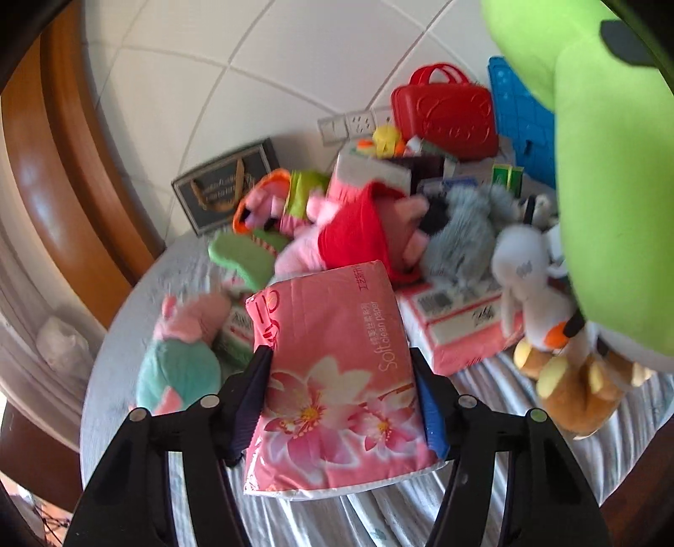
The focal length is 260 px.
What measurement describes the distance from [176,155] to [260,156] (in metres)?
0.299

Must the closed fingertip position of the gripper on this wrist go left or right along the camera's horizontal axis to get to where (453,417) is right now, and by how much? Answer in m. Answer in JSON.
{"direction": "right", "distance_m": 0.036}

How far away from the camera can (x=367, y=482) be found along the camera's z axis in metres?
0.072

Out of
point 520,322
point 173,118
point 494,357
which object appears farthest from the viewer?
point 173,118

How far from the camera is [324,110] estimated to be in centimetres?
60.6

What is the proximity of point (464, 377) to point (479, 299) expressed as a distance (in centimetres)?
7.2

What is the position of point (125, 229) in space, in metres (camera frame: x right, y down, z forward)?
(-0.656, -0.177, 0.595)

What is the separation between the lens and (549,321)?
0.145 m

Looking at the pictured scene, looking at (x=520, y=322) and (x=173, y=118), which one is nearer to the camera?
(x=520, y=322)

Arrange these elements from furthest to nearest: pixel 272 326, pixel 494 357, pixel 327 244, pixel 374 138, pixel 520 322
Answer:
pixel 374 138
pixel 327 244
pixel 494 357
pixel 520 322
pixel 272 326

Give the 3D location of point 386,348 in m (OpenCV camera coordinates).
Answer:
(0.020, 0.026, 0.105)

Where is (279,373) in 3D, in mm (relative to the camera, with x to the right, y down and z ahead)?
(-24, 36, 102)

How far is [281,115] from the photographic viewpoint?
1.957 ft

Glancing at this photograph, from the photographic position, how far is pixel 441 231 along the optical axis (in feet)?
0.693

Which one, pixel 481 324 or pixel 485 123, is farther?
pixel 485 123

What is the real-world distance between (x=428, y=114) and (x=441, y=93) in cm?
7.4

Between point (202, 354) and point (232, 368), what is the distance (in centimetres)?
4.1

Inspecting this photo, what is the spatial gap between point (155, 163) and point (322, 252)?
0.701 metres

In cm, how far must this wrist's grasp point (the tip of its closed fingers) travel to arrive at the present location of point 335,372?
3.0

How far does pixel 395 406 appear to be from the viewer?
3.53 inches

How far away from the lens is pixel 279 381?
100 mm

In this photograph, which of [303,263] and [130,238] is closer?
[303,263]

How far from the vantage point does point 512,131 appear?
0.401 metres

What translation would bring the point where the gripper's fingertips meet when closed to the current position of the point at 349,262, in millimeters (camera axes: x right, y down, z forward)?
(12, -57, 119)

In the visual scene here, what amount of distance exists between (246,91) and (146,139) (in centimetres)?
33.5

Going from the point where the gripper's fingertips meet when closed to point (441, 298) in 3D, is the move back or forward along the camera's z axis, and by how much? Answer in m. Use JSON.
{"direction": "forward", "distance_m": 0.091}

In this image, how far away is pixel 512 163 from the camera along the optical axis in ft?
1.713
